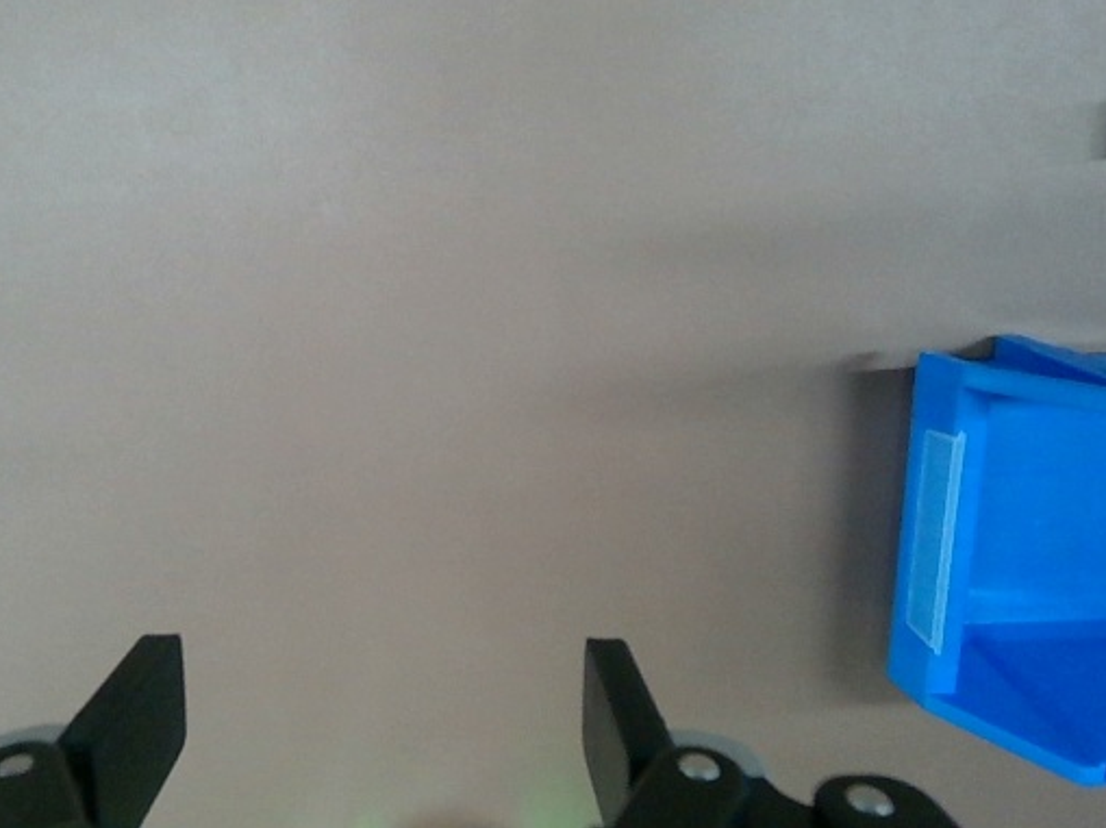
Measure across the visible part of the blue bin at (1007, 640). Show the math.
Actual size ≈ 25.6 cm
Edges: (1007, 337), (1007, 748)
Size in pixels = 748 − 337 = 411 px
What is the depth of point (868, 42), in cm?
51.3
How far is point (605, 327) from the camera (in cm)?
55.8
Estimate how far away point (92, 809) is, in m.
0.12
